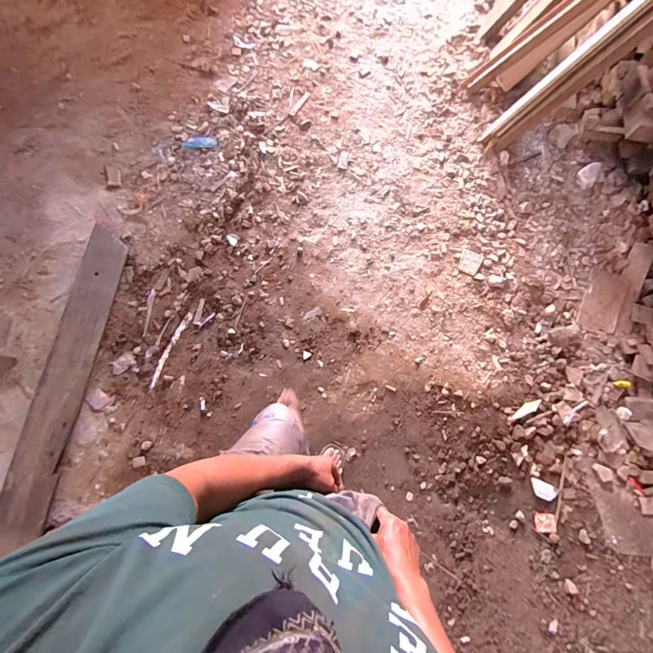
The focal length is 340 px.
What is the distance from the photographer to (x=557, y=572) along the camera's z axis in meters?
1.336

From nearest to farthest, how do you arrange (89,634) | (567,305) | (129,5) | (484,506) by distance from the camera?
1. (89,634)
2. (484,506)
3. (567,305)
4. (129,5)

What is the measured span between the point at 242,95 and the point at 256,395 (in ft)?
4.915

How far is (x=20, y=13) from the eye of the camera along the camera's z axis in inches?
66.69

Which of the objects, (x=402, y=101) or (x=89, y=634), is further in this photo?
(x=402, y=101)

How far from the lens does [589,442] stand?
4.697ft

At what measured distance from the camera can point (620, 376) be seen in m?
1.502

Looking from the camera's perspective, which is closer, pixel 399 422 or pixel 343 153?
pixel 399 422

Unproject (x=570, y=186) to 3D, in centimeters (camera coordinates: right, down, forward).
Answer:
(121.1, -69.6, 170.1)

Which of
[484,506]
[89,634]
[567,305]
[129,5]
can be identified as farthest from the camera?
[129,5]

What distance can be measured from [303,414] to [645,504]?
141.9cm

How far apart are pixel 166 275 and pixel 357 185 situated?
100.2 cm

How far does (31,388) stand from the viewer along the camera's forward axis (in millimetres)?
1361

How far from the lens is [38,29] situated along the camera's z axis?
1.696 m

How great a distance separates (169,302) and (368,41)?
1.751 m

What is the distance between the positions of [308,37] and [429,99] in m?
0.735

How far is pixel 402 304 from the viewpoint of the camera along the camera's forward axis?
1.550 meters

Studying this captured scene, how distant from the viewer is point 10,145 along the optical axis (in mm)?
1525

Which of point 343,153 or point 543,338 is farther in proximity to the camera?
point 343,153

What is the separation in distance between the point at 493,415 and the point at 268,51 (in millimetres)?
2115

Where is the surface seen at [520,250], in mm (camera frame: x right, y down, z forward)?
(914, -357, 1617)

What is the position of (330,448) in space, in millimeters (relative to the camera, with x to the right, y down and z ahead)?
(16, 497, 1403)

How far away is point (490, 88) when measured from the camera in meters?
1.764
